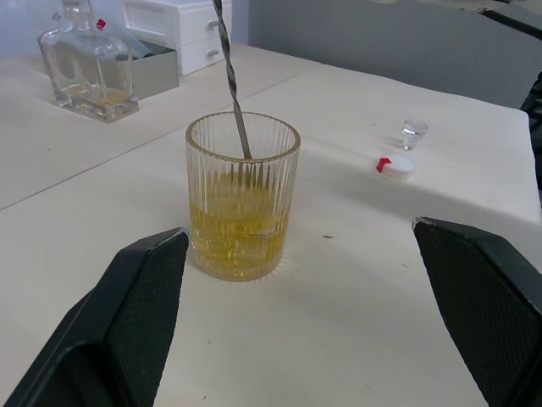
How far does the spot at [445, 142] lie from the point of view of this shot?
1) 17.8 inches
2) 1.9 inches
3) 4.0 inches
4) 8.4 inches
1
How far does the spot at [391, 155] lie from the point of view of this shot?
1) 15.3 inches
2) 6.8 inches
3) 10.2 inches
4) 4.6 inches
1
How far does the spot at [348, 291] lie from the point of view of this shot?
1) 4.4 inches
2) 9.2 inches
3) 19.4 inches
2
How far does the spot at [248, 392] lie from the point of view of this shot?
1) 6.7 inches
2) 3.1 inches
1
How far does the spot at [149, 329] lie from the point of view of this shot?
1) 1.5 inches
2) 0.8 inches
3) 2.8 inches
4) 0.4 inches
3
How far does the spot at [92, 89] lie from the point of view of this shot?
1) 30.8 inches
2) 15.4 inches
2
